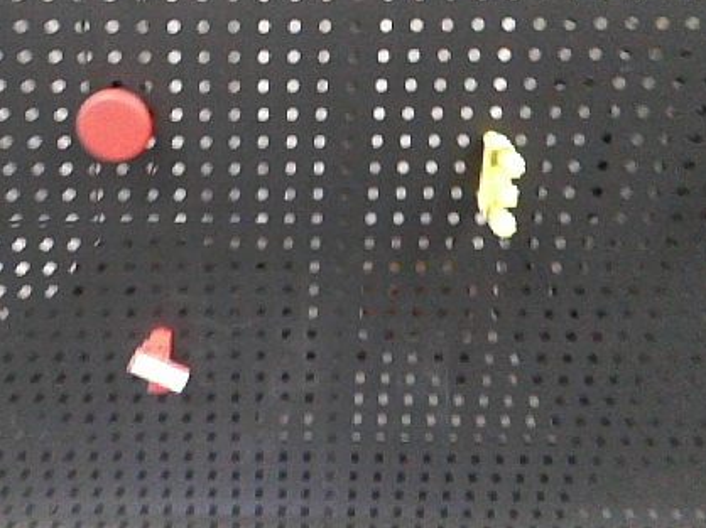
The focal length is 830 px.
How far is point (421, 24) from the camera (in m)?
0.43
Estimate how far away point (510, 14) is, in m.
0.43
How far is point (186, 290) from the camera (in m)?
0.51
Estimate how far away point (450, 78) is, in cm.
44.5
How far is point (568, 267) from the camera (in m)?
0.50
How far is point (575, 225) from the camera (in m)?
0.49
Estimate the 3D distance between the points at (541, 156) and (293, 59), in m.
0.15
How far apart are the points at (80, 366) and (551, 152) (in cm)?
31.0
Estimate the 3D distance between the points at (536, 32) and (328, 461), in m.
0.30
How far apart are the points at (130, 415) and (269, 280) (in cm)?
13.3
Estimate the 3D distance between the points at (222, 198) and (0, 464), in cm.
24.8
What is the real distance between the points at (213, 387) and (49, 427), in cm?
11.3
